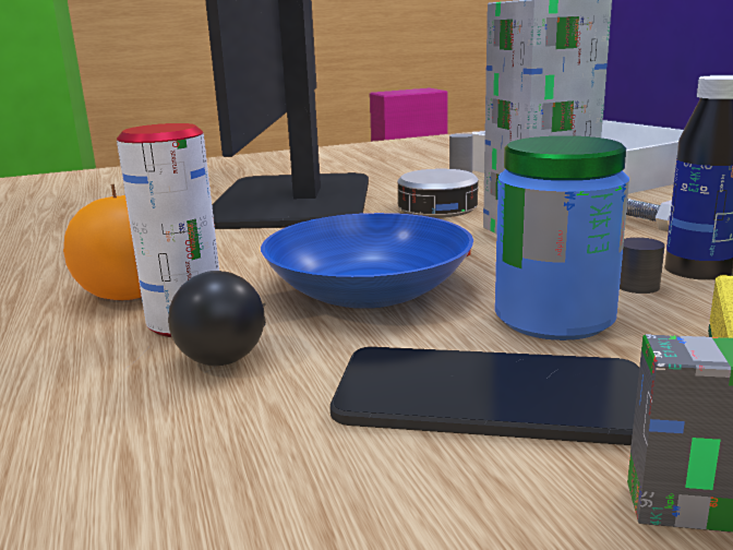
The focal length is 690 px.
The spot at pixel 647,337 and the bowl at 367,255 are 32.2 centimeters apart.
Between the monitor at 259,95 and the spot at pixel 170,208, the more distant from the lens is the monitor at 259,95.
The can at 437,192 is at a depth of 69.9 centimeters.
